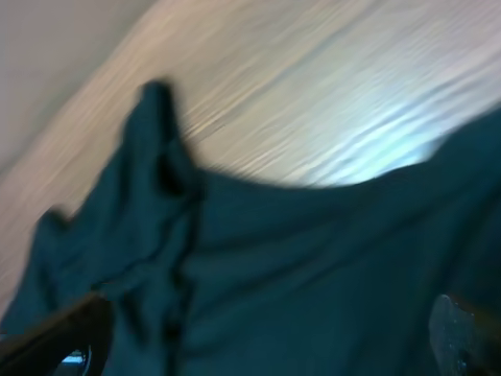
<question>Determine whether the black fabric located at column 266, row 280 is within 0.3 m of the end-effector fingertips. (yes/no)</question>
<answer>Yes.</answer>
